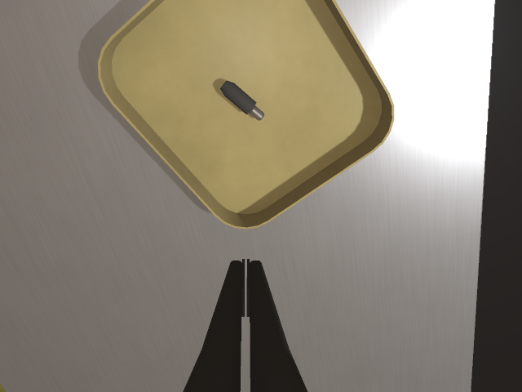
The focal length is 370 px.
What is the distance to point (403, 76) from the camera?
0.367 m

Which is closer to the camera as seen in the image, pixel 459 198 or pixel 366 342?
pixel 459 198

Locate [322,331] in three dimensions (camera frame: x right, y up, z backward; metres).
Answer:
(0.083, -0.181, -0.503)

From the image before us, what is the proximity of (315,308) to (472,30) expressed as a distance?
35.3 cm

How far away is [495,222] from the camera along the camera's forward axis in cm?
145.0

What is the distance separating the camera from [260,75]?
1.178ft

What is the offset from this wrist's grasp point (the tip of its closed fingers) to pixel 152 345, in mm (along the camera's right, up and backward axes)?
(-141, -173, -365)

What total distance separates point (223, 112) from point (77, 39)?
5.79 inches

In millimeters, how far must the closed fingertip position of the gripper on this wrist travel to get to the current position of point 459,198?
370

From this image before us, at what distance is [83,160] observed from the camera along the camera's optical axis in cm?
39.2

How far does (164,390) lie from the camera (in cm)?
54.1

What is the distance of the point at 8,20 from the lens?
1.099 ft

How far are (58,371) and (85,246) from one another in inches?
8.47

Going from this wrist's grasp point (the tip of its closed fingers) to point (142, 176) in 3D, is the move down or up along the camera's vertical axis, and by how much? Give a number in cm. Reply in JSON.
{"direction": "up", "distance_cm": 5.0}

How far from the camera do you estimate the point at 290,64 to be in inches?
14.01

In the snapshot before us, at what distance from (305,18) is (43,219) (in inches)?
13.77

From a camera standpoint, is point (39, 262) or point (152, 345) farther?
point (152, 345)

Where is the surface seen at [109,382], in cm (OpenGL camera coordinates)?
(-21.4, -26.4, -53.0)

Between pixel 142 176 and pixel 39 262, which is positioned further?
pixel 39 262

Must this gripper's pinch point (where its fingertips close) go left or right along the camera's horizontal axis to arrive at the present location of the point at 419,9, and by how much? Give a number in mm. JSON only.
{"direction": "right", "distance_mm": 151}

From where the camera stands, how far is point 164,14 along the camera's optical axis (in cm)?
33.5

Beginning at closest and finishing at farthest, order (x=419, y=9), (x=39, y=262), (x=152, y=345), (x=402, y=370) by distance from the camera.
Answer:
(x=419, y=9)
(x=39, y=262)
(x=152, y=345)
(x=402, y=370)

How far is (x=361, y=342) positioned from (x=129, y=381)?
33.1 cm

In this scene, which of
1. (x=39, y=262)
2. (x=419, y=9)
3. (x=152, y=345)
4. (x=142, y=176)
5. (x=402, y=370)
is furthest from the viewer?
(x=402, y=370)

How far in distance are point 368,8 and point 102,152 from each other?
0.295 m

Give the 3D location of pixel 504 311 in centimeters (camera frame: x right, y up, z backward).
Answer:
(106.8, -50.6, -164.3)

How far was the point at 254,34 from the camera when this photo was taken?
0.344 metres
